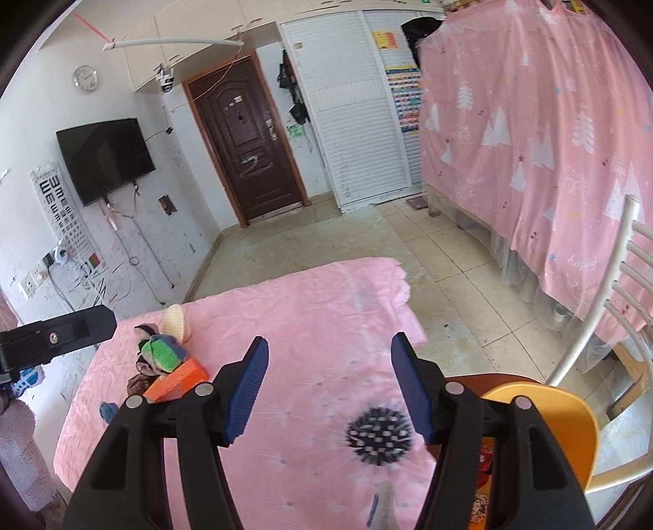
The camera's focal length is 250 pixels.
Operator: What is the distance between the camera and the brown door near x=249, y=143 (metres)?
Robot: 2.45
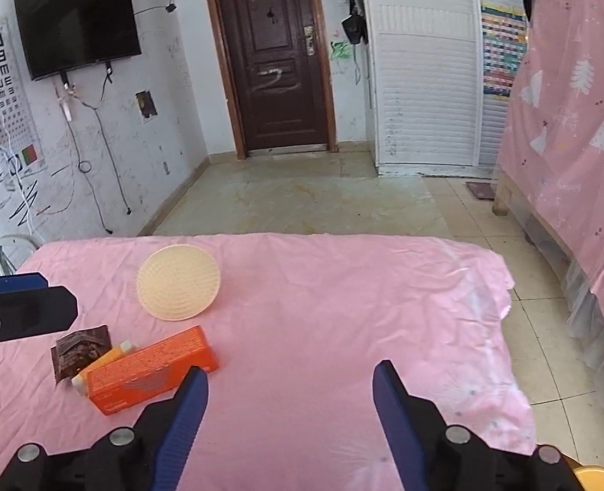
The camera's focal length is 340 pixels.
Operator: What is the distance between the camera and point x=555, y=285 (metres)?
Robot: 1.24
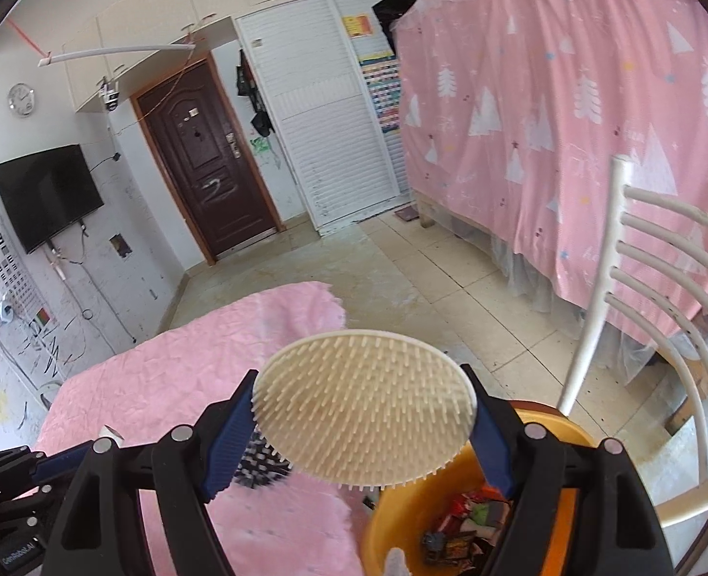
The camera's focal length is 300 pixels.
Operator: What is the distance between the camera and the brown door near x=209, y=158 (metres)?
Robot: 2.47
